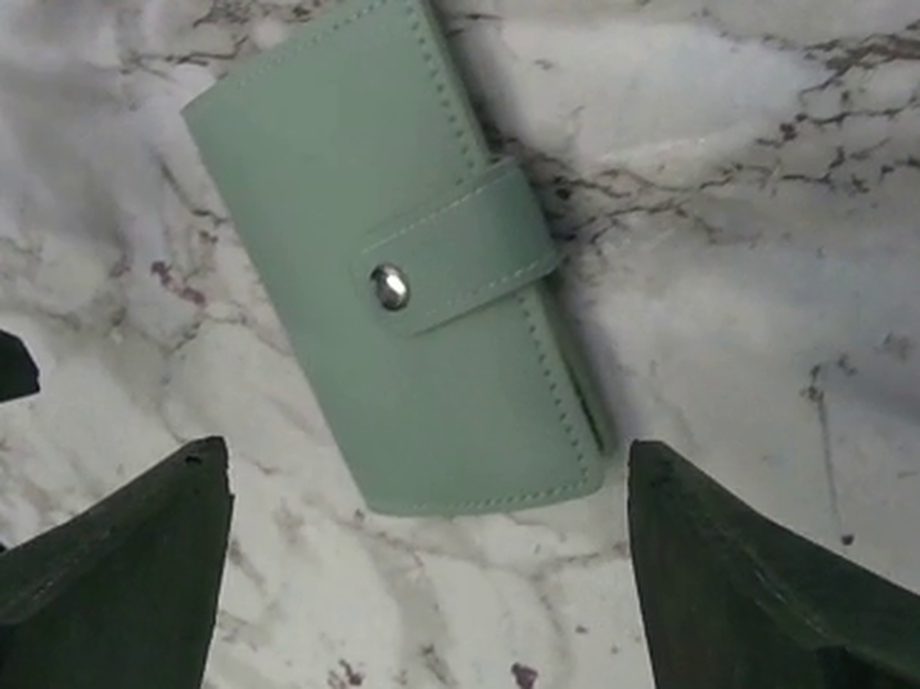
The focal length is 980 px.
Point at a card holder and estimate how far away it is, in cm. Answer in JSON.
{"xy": [402, 254], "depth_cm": 18.9}
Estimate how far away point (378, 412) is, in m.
0.217
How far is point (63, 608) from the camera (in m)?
0.088
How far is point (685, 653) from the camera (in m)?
0.111
